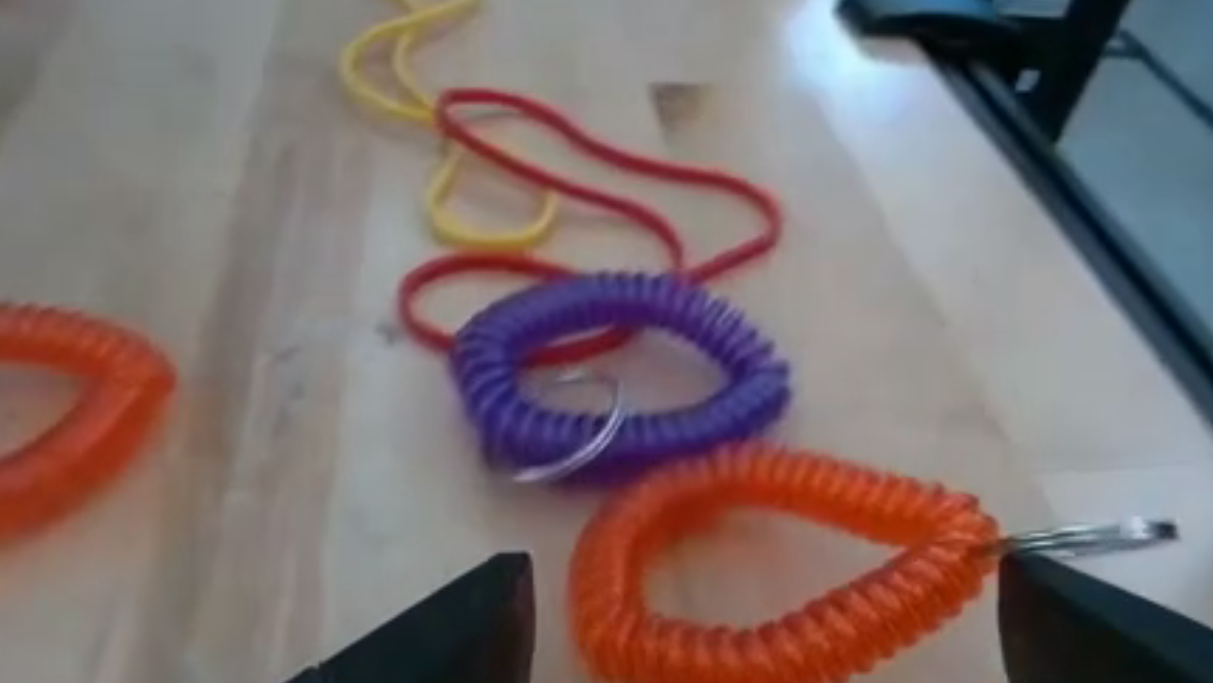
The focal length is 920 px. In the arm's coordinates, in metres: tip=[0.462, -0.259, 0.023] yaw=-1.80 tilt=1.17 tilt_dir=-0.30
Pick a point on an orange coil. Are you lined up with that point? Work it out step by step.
Orange coil: at (703, 667)
Where the gripper would land, going straight down: (748, 614)
Error right in the picture: about -0.006 m
Error up in the picture: about -0.006 m
Picture right, in the arm's axes = (cos(yaw), sin(yaw)) = (cos(-1.80), sin(-1.80)) = (-0.227, -0.974)
Picture up, in the arm's axes = (-sin(yaw), cos(yaw)) = (0.974, -0.227)
Move = error right * picture right + error up * picture up = -0.006 * (-0.227, -0.974) + (-0.006) * (0.974, -0.227) = (-0.004, 0.007) m
Goal = tip + move = (0.462, -0.259) + (-0.004, 0.007) = (0.458, -0.252) m
Length of the move = sqrt((-0.004)^2 + 0.007^2) = 0.008 m
Lined up (within 0.02 m)? 0.008 < 0.02, so yes
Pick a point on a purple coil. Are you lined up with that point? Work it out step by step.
Purple coil: at (534, 433)
Where the gripper would land, going straight down: (748, 614)
Error right in the picture: about -0.030 m
Error up in the picture: about 0.037 m
Picture right, in the arm's axes = (cos(yaw), sin(yaw)) = (cos(-1.80), sin(-1.80)) = (-0.227, -0.974)
Picture up, in the arm's axes = (-sin(yaw), cos(yaw)) = (0.974, -0.227)
Move = error right * picture right + error up * picture up = -0.030 * (-0.227, -0.974) + 0.037 * (0.974, -0.227) = (0.043, 0.021) m
Goal = tip + move = (0.462, -0.259) + (0.043, 0.021) = (0.505, -0.238) m
Length of the move = sqrt(0.043^2 + 0.021^2) = 0.048 m
Lined up (within 0.02 m)? 0.048 >= 0.02, so no
